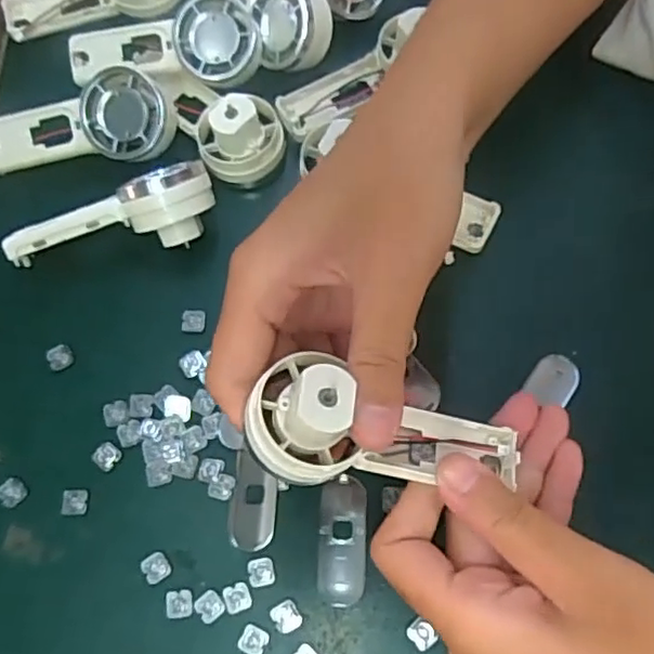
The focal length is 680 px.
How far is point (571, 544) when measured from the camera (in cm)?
20.5

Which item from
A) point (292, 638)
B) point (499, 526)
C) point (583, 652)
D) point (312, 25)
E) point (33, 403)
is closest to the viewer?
point (583, 652)

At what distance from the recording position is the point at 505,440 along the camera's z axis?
237 millimetres

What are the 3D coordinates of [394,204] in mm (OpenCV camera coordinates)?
(20, -37, 206)

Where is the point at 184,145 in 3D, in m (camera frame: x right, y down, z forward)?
(-0.070, -0.088, 0.336)

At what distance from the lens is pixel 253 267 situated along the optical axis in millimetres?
212

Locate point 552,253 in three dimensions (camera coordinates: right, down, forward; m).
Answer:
(0.112, -0.036, 0.340)

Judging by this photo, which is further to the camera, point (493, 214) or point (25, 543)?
point (493, 214)

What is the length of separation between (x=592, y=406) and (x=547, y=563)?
0.535ft

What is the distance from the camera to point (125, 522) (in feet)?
0.90

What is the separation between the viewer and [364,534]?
0.27 metres

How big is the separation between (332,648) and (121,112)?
24.5 centimetres

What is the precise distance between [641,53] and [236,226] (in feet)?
0.69

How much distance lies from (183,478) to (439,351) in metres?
0.14

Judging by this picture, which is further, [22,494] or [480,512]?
[22,494]

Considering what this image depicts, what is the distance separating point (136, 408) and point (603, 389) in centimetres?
22.8

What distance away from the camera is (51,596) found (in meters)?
0.26

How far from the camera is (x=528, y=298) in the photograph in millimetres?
345

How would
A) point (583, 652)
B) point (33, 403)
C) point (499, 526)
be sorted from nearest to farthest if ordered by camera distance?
point (583, 652), point (499, 526), point (33, 403)

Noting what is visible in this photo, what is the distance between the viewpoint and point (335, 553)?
0.27m

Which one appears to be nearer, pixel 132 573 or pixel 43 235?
pixel 132 573

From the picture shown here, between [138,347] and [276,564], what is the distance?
112 millimetres

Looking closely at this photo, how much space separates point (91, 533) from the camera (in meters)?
0.27
